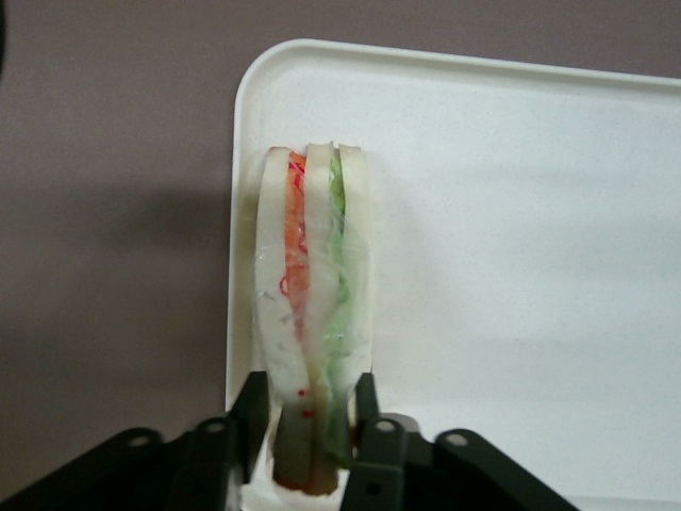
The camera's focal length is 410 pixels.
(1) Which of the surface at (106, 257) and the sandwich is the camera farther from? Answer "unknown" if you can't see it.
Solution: The surface at (106, 257)
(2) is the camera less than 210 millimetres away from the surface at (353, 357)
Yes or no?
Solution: Yes
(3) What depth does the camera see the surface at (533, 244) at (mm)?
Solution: About 230 millimetres
